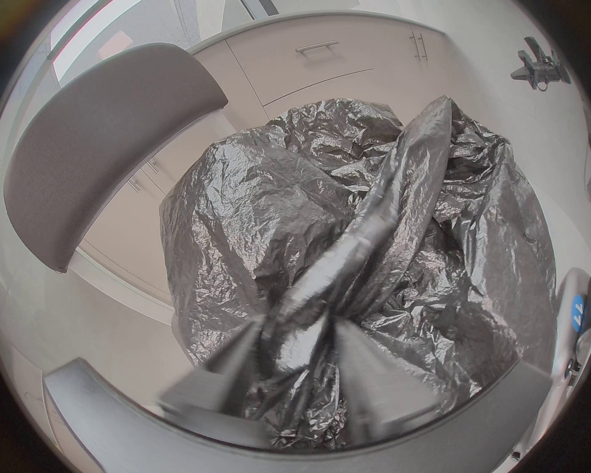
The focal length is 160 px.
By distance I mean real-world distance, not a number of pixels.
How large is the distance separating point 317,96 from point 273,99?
0.144 metres

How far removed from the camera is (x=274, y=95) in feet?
1.150

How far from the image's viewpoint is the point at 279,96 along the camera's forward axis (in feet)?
1.175

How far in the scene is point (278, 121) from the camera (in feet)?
0.748

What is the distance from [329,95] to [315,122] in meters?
0.334

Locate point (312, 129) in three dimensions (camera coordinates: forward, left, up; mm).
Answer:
(218, -26, 168)

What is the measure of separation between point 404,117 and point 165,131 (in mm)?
893

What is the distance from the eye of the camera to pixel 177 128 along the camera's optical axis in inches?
7.24

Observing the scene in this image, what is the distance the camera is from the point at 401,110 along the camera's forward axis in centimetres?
50.9

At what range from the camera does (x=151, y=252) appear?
45.6 cm

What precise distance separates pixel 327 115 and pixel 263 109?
262 millimetres

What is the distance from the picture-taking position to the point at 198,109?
197 millimetres

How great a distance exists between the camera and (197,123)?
0.716ft

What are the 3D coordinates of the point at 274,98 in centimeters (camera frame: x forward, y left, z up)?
(35.6, 6.0, 39.0)

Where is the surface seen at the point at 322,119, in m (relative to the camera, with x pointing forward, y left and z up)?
(0.217, -0.043, 0.187)

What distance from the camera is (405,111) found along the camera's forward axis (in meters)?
0.521
